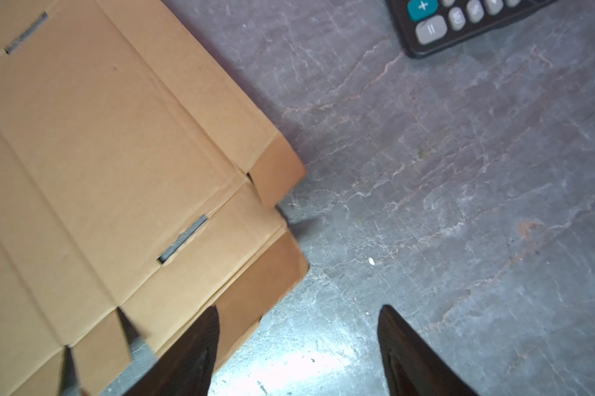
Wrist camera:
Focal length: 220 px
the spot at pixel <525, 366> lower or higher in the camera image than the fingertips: Lower
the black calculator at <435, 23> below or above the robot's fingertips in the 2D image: Above
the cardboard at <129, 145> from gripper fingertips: 224 mm
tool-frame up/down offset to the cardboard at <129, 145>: Up by 29 mm
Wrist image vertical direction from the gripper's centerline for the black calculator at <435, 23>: Up
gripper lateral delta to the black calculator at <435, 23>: Right by 121 mm
